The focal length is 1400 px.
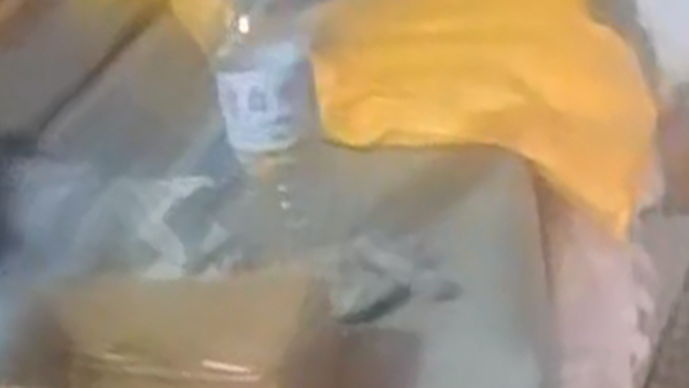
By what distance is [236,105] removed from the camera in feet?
2.974

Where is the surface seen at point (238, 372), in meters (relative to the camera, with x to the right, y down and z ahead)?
(-0.062, 0.105, 0.823)

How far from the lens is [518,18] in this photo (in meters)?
1.315

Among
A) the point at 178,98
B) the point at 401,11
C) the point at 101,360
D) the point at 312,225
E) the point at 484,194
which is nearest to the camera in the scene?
the point at 101,360

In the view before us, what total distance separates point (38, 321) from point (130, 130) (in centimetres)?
44.4

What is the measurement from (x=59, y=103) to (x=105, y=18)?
0.322 ft

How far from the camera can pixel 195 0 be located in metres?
1.209

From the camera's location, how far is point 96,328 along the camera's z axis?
821mm

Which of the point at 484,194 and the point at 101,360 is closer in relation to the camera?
the point at 101,360

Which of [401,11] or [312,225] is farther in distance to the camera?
[401,11]

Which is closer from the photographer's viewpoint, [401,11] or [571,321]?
[571,321]

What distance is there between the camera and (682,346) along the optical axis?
1.637 m

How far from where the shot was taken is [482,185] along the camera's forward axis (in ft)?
3.626

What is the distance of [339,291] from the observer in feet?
2.865

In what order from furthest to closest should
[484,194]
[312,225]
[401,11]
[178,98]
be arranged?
[401,11]
[178,98]
[484,194]
[312,225]

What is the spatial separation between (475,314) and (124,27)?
0.464 meters

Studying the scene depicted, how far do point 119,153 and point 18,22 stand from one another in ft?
0.487

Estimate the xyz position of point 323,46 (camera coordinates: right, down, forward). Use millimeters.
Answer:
(-20, -140, 1336)

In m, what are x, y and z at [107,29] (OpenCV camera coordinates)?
(-0.206, -0.143, 1.204)

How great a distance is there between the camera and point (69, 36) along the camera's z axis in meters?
1.204

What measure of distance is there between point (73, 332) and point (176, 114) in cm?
43.2

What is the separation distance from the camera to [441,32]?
1.350 metres

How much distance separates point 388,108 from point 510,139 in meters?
0.106
